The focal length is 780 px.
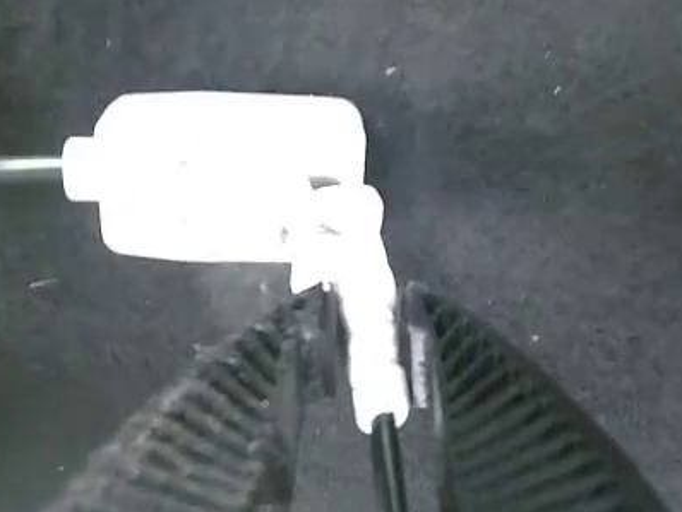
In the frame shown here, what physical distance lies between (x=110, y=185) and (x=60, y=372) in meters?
0.065

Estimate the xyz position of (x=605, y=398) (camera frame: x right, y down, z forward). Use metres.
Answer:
(0.062, 0.033, 0.180)

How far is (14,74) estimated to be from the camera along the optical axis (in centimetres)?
16.0

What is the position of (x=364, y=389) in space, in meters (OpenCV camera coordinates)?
(0.004, 0.022, 0.129)

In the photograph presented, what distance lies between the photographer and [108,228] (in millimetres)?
160

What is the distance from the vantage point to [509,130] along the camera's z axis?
0.150m

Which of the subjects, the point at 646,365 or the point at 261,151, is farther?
the point at 646,365

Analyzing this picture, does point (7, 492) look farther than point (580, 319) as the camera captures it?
Yes

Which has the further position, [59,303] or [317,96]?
[59,303]

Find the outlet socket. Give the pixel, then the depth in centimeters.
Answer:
[223, 172], 15.1 centimeters

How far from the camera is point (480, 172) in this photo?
6.13 inches

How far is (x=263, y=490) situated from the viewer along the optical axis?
0.093 meters

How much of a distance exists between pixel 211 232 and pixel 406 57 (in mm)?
52

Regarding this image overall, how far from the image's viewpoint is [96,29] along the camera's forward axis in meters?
0.153

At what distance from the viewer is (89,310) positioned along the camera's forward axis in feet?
0.618

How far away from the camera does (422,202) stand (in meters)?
0.161

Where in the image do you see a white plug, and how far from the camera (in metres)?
[360, 254], 0.136 metres

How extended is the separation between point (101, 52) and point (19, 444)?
0.369 feet

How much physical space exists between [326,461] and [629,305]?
0.086 meters
